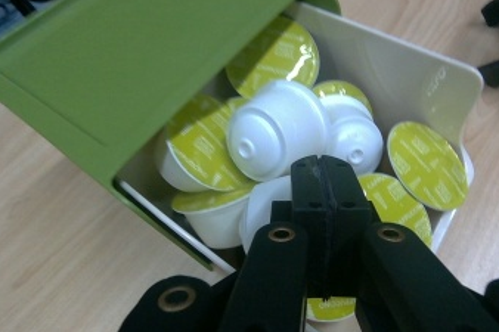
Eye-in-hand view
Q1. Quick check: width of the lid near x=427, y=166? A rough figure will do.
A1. 5 centimeters

